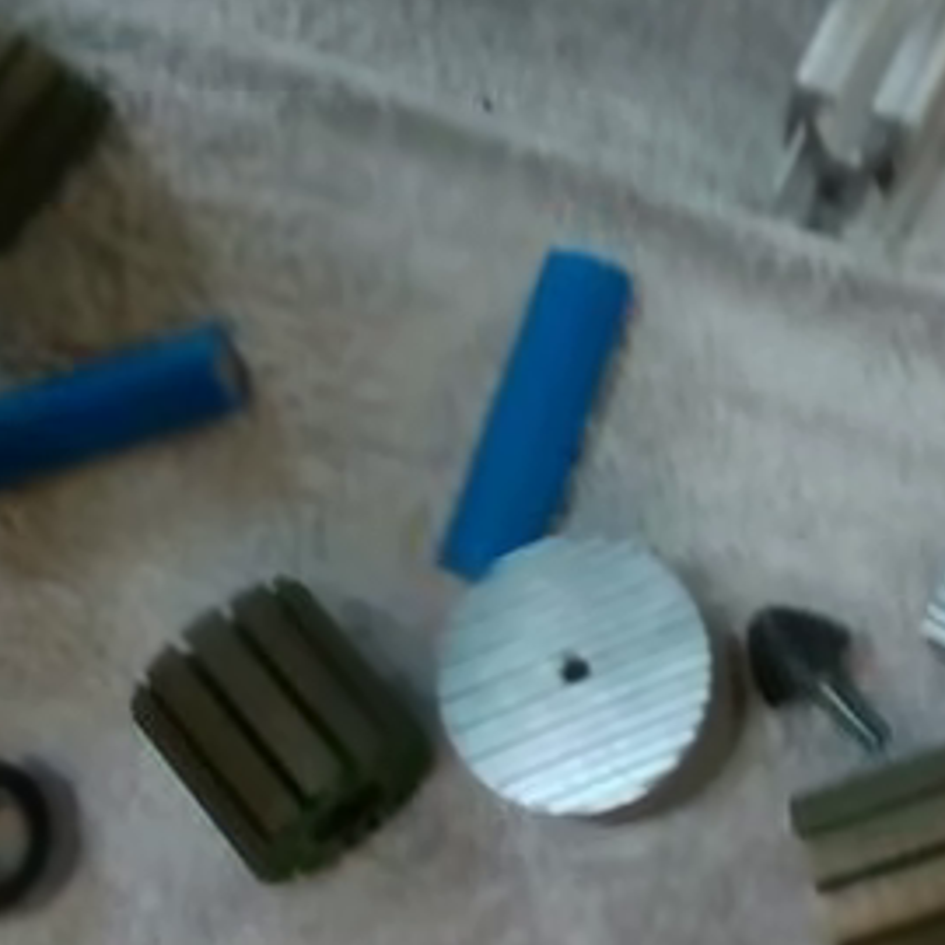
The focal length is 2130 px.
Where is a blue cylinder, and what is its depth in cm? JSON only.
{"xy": [579, 309], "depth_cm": 40.0}
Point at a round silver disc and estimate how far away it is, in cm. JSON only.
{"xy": [586, 677], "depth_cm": 37.1}
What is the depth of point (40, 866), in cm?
41.1
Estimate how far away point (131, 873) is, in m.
0.412
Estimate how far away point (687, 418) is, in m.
0.403
